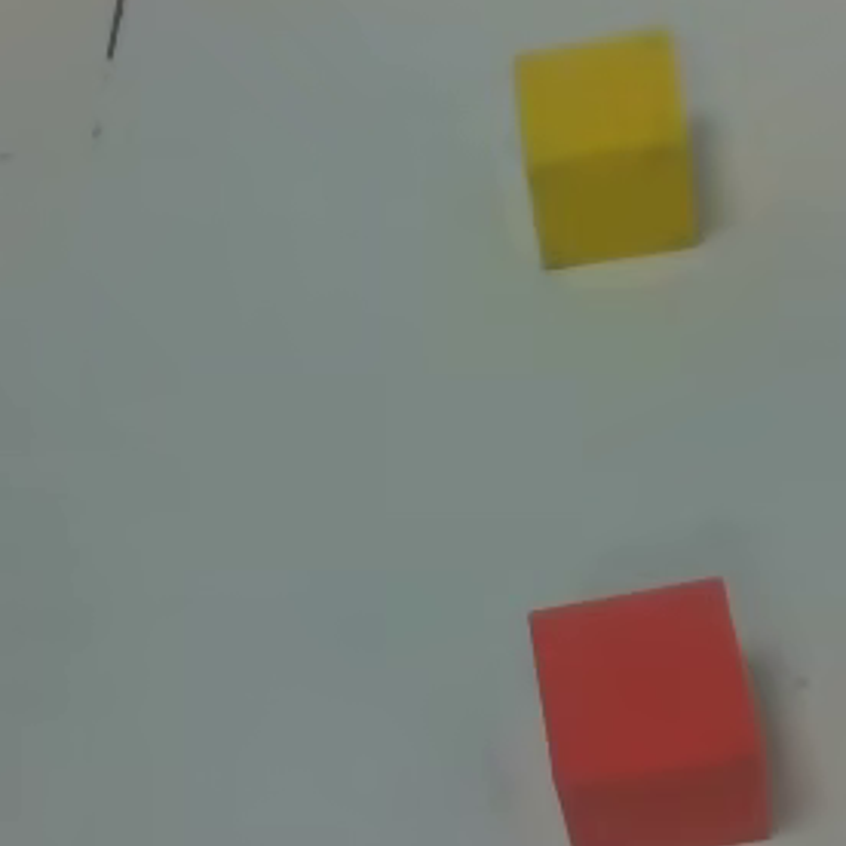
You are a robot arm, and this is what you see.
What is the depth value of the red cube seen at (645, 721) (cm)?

36.5cm

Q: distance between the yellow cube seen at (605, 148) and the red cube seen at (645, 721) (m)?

0.158m

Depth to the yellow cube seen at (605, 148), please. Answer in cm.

45.5cm

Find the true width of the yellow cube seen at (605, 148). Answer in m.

0.039m

